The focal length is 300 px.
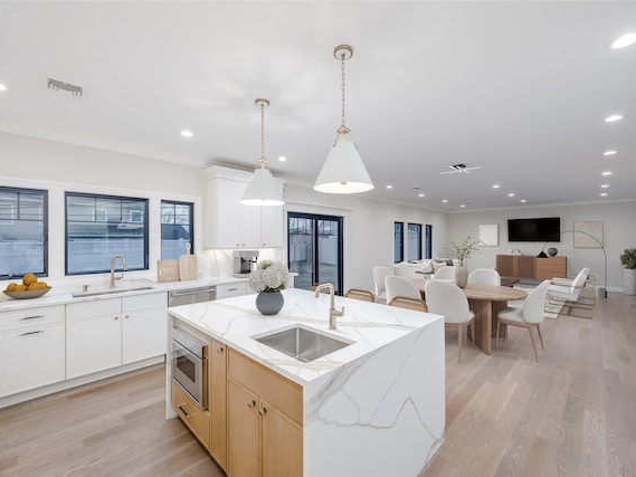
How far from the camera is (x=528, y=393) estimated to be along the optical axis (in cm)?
273

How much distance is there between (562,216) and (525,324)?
7.55 meters

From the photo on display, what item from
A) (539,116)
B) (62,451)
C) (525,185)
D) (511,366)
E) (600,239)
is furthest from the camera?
(600,239)

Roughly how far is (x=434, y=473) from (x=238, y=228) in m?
3.51

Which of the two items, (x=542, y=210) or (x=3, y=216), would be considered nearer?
(x=3, y=216)

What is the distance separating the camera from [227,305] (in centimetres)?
247

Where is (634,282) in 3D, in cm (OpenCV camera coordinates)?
(782, 108, 727)

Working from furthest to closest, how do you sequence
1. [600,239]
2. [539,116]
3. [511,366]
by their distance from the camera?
[600,239] → [511,366] → [539,116]

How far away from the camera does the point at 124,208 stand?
3.72m

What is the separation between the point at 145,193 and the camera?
378 cm

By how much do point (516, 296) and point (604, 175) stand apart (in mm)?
3424

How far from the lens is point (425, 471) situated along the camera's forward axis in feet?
6.03

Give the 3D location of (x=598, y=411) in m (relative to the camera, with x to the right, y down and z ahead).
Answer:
(2.30, 1.42, 2.42)

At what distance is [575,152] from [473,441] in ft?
12.2

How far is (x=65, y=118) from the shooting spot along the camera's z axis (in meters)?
2.82

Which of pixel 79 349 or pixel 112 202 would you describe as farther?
pixel 112 202

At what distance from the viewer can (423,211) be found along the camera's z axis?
9477mm

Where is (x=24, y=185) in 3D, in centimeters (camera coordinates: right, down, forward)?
(-289, -52, 303)

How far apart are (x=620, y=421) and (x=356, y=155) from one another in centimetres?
290

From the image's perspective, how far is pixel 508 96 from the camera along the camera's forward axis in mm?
2332

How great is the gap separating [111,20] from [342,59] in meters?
1.25

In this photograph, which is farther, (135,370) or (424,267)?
(424,267)

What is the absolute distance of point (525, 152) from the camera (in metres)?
3.78
